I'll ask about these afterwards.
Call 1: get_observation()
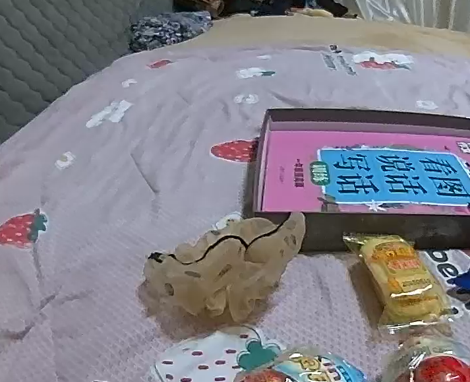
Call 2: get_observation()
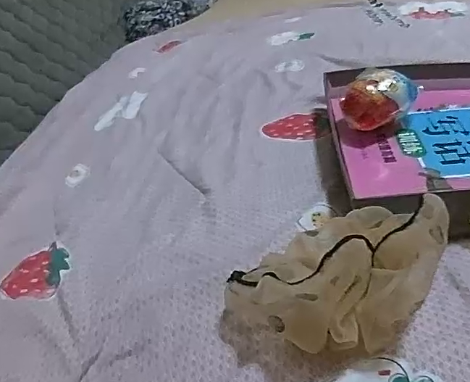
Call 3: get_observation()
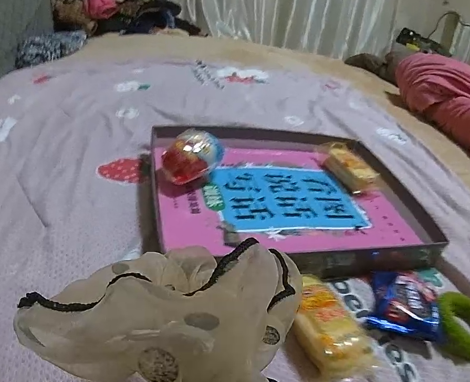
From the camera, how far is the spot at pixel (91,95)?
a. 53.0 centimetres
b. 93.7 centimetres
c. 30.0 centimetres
a
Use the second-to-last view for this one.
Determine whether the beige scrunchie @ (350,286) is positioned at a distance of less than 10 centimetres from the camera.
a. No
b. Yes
a
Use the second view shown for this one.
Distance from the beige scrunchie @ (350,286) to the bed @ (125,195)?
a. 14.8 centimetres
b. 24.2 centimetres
b
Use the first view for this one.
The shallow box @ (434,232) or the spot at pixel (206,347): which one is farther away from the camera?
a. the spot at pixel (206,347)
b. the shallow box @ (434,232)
b
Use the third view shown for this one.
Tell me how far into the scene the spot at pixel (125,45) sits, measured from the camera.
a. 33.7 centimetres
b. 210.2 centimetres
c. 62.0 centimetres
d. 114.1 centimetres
d
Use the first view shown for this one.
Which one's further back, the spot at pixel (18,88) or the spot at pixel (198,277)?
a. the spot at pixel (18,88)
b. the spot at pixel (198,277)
a
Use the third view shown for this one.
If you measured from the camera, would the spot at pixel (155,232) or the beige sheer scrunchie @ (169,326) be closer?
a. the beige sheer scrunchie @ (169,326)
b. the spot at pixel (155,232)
a
